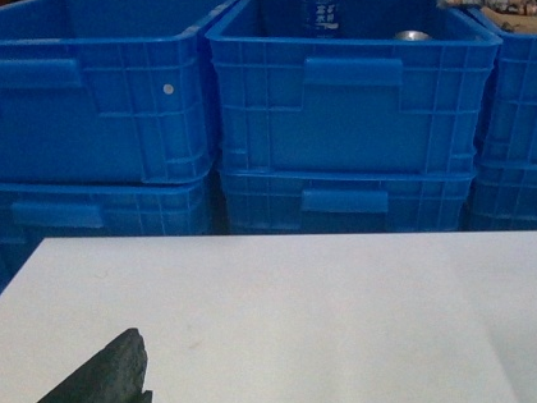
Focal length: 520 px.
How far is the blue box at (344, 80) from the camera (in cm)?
56.7
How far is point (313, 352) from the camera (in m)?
0.439
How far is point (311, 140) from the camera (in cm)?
59.9
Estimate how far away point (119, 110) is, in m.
0.533
